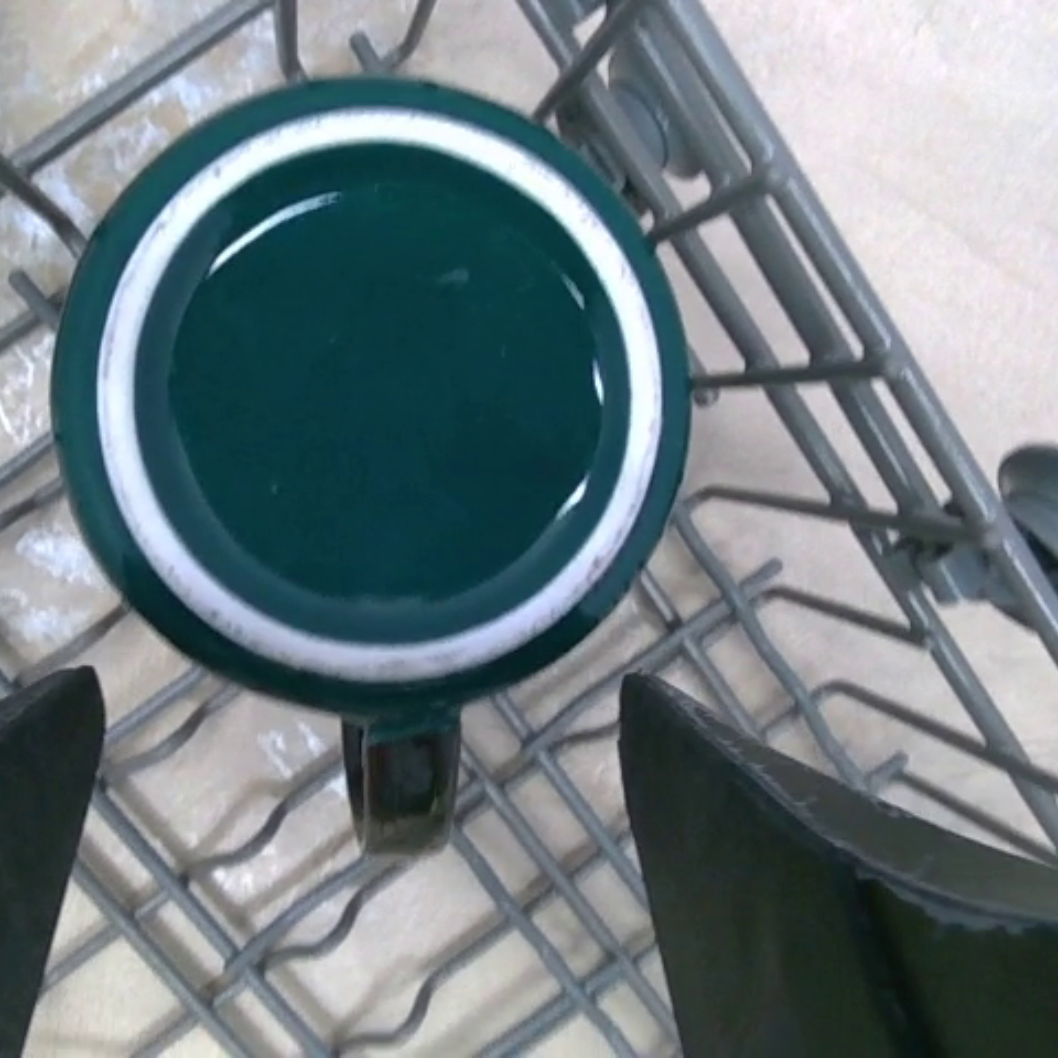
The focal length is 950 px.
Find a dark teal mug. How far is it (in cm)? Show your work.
Location: (369, 386)
Edges: (150, 168), (592, 627)
Size in the image = sqrt((592 - 150)^2 + (627 - 168)^2) = 637 px
Actual size ≈ 7.6 cm
Depth = focal length * actual size / size in the image = 950 * 7.6 / 637 = 11.3 cm
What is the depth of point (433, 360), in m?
0.115
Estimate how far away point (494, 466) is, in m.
0.117
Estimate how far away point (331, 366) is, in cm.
11.4
